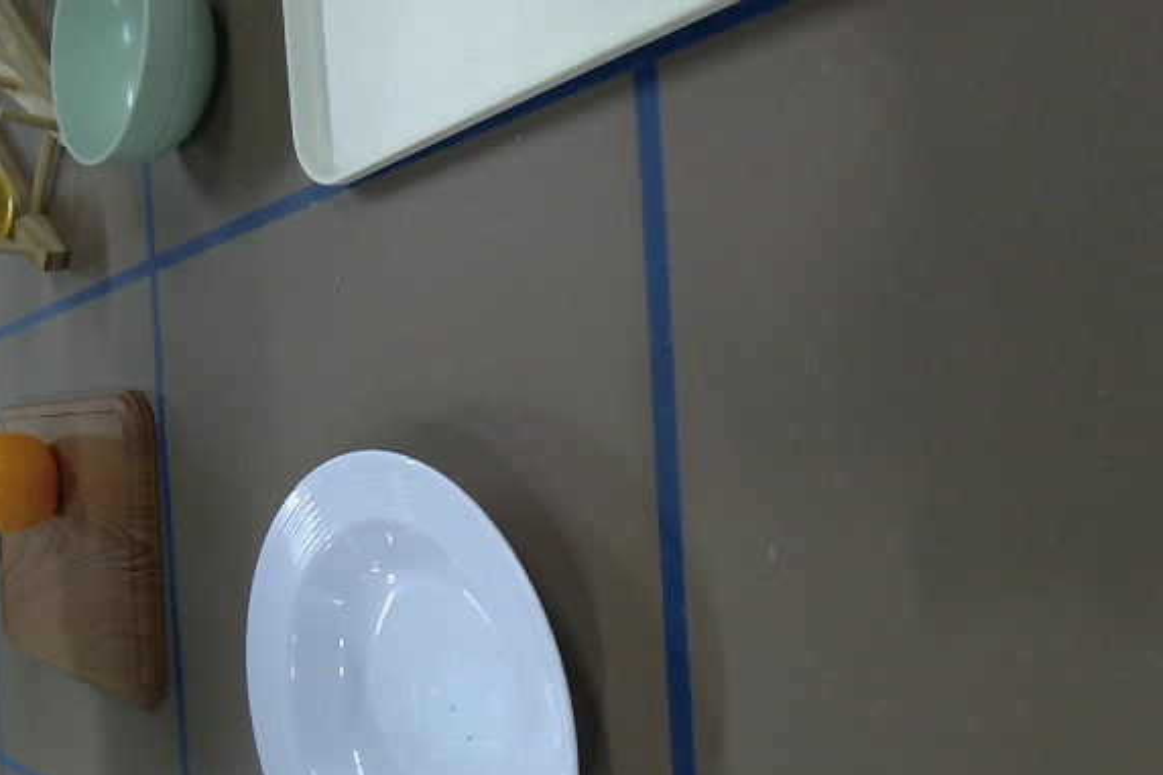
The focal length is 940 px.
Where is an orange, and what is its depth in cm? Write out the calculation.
Pixel: (9, 468)
Endpoints: (10, 434), (10, 529)
Size in the image = 529 − 434 = 95 px
Actual size ≈ 7.1 cm
Depth = focal length × actual size ÷ size in the image = 940 × 7.1 ÷ 95 = 70.3 cm
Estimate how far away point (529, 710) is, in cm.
35.0
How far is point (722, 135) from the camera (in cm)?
30.9
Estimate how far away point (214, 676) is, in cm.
58.5
